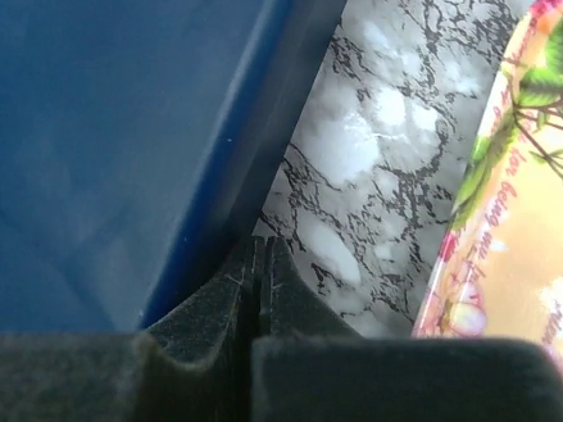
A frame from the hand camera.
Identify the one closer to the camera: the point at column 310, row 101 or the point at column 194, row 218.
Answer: the point at column 194, row 218
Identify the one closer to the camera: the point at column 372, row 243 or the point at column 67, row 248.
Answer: the point at column 67, row 248
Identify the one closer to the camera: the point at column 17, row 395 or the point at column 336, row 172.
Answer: the point at column 17, row 395
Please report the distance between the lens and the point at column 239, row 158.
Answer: roughly 12.0 centimetres
